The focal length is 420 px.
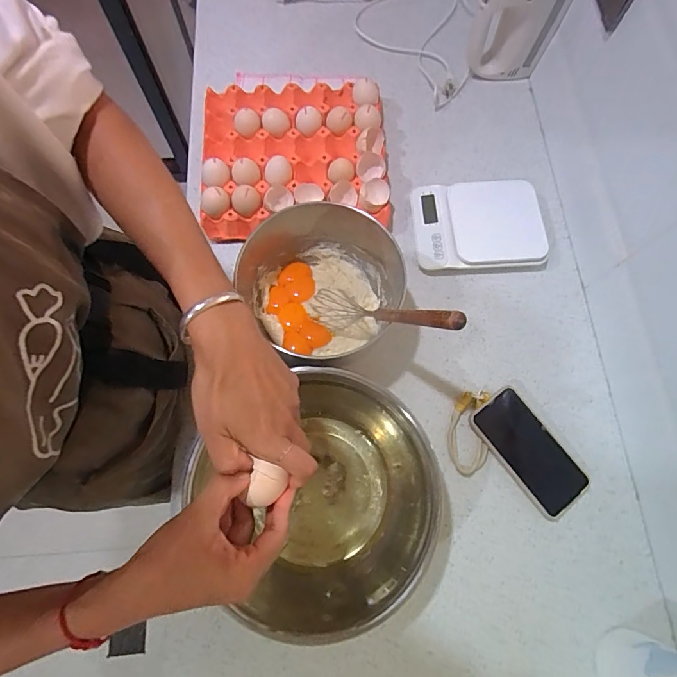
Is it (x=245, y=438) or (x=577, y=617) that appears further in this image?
(x=577, y=617)

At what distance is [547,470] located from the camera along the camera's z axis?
557 mm

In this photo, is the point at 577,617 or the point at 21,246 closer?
the point at 21,246

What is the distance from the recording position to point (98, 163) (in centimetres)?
31.7

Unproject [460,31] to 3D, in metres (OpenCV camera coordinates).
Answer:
(0.243, -0.613, 0.833)

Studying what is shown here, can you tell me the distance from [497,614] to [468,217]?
0.547m

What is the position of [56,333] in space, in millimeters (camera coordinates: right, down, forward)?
(-211, -4, 313)

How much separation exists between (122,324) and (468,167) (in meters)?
0.605

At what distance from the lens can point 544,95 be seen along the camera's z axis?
739 mm

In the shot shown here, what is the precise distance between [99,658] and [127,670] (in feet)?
0.287

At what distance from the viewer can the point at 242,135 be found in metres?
0.686

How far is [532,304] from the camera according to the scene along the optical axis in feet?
2.115

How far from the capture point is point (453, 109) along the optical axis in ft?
2.516

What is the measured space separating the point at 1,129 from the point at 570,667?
0.766 m

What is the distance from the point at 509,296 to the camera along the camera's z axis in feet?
2.125

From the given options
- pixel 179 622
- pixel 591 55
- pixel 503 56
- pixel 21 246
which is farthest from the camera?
pixel 503 56

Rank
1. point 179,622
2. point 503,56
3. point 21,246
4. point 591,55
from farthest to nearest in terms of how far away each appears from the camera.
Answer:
point 503,56 → point 591,55 → point 179,622 → point 21,246

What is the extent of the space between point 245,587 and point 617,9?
78.7 centimetres

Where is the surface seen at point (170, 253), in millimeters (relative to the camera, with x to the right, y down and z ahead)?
(-126, -64, 313)

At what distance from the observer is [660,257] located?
1.708 ft

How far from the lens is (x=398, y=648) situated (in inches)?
20.11

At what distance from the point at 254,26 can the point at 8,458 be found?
920mm

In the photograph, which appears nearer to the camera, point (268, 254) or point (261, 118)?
point (268, 254)
